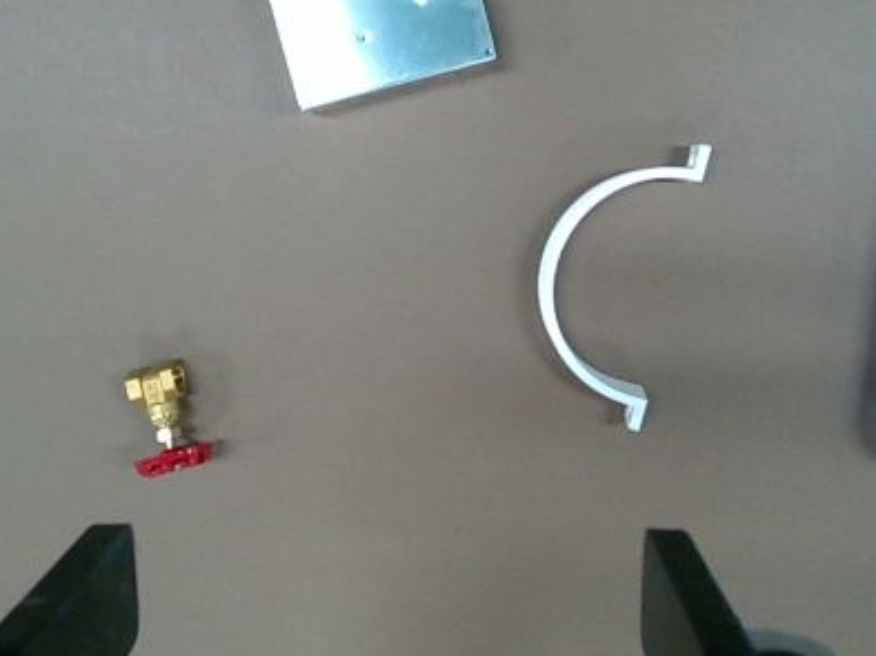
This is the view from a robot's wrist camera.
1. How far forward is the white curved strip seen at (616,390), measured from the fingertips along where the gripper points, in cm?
42.0 cm.
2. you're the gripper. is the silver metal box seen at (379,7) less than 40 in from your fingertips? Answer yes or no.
Yes.
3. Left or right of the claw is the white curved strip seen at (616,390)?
Right.
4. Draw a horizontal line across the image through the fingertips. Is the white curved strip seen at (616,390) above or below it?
Above.
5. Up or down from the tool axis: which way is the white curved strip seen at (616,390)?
Down.
